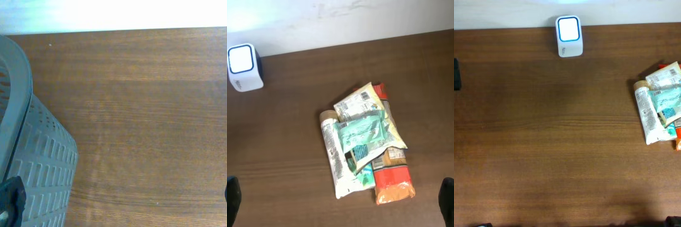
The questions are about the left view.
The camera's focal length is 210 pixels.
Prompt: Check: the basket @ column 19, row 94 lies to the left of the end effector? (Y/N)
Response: Y

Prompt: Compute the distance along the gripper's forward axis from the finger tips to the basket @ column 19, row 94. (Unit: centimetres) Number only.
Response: 9.7

